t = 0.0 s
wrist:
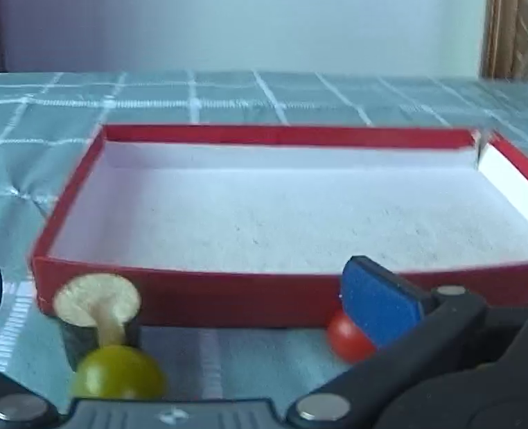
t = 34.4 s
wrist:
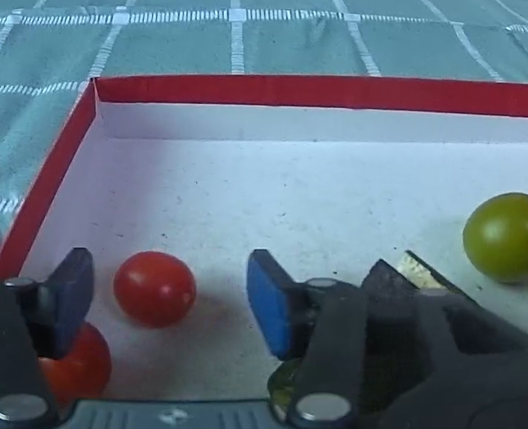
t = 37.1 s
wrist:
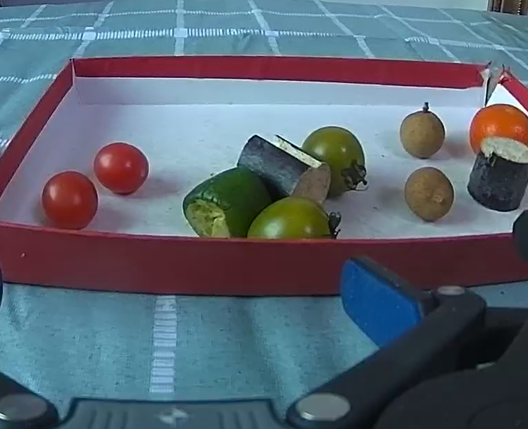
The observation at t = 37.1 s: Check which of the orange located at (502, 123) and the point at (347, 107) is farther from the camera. the point at (347, 107)
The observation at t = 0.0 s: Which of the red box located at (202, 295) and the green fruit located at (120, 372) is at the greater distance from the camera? the red box
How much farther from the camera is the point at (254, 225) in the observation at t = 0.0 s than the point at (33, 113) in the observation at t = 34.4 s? 5.2 cm
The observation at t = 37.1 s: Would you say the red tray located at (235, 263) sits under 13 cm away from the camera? no
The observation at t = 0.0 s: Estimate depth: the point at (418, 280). approx. 22.5 cm
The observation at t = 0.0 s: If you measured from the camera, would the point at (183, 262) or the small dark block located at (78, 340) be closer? the small dark block located at (78, 340)
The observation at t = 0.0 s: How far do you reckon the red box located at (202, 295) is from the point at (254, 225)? approx. 10.5 cm
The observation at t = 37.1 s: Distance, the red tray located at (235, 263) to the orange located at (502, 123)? approx. 19.7 cm
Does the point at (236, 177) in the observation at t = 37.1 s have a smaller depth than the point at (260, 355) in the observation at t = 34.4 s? no
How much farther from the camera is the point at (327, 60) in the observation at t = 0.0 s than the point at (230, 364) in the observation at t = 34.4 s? 99.9 cm
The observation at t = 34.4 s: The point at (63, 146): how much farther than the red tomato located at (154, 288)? approx. 4.0 cm
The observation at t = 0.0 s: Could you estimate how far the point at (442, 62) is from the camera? approx. 112.8 cm
